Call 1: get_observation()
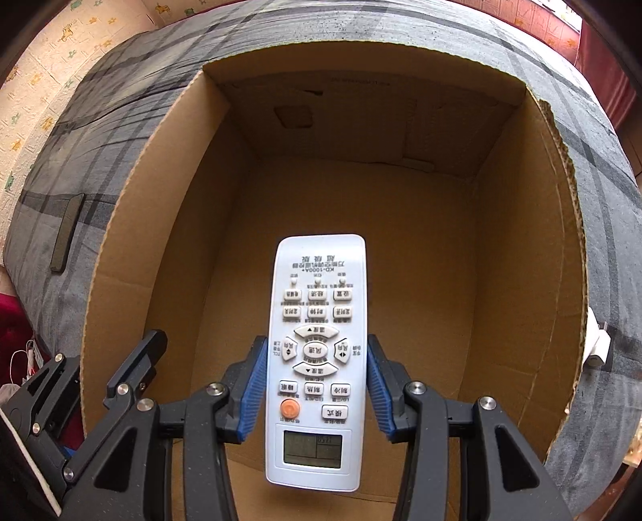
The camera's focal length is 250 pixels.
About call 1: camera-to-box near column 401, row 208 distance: 7.1 inches
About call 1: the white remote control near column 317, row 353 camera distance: 4.1 inches
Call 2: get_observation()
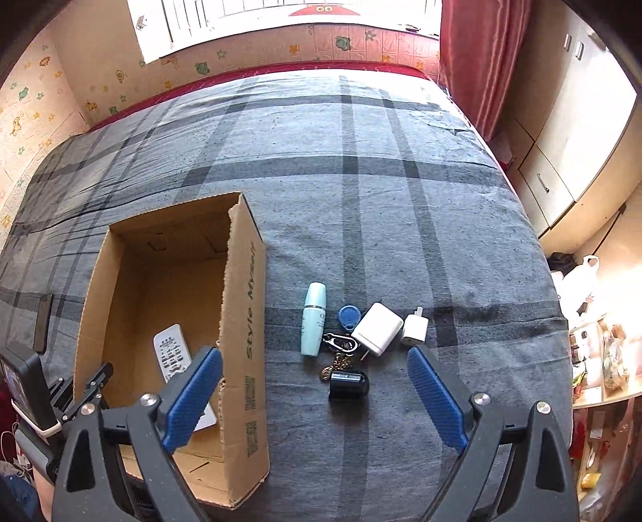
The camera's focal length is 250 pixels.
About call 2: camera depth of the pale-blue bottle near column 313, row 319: 10.8 inches
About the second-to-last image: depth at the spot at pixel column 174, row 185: 4.8 inches
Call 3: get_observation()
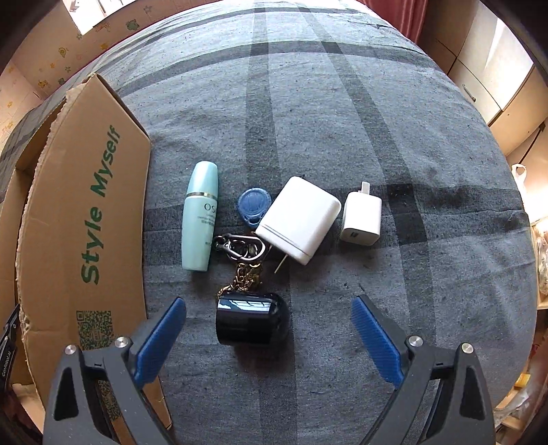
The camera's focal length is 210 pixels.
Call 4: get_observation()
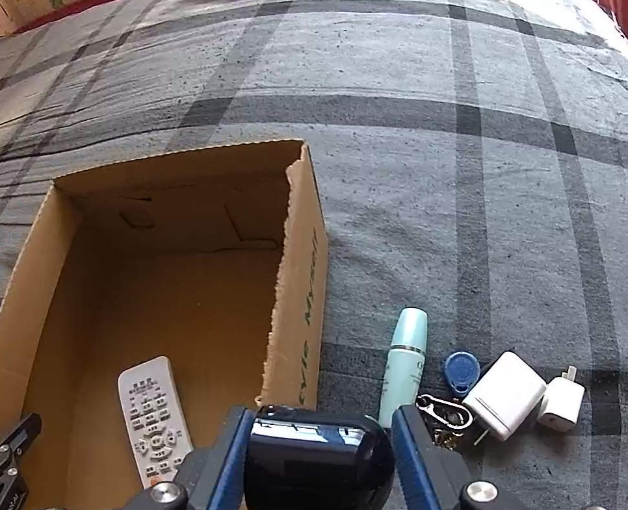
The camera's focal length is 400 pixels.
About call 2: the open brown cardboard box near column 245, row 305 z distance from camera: 8.8 inches
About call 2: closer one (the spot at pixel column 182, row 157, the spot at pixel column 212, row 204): the spot at pixel column 212, row 204
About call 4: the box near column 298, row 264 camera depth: 8.3 inches
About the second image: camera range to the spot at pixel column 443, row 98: 20.8 inches
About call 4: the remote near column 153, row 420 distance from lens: 9.7 inches
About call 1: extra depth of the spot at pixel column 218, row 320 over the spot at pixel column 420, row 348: 1.1 inches
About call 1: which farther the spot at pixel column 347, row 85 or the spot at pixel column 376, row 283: the spot at pixel column 376, row 283
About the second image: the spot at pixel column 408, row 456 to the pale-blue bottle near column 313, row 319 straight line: 7.7 inches
